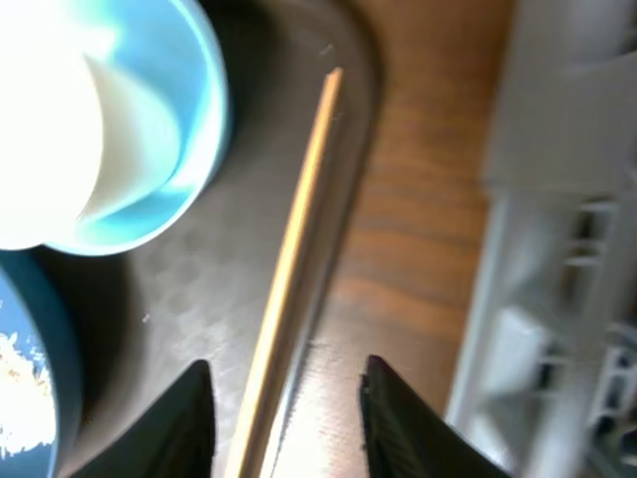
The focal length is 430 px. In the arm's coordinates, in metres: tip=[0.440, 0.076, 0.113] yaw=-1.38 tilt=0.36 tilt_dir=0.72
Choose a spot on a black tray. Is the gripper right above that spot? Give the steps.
Black tray: pixel (167, 300)
Where the gripper would land: (327, 280)
Offset right in the picture ≈ -0.085 m
Offset up in the picture ≈ -0.015 m
Picture right, in the arm's axes = (cos(yaw), sin(yaw)) = (cos(-1.38), sin(-1.38)) = (0.190, -0.982)
Picture up, in the arm's axes = (-sin(yaw), cos(yaw)) = (0.982, 0.190)
Move = offset right × picture right + offset up × picture up = -0.085 × (0.190, -0.982) + (-0.015) × (0.982, 0.190) = (-0.031, 0.081) m
New position = tip + move = (0.440, 0.076) + (-0.031, 0.081) = (0.409, 0.157) m
Distance to move = √((-0.031)² + 0.081²) = 0.087 m
Lined up (within 0.02 m)? 0.087 ≥ 0.02, so no
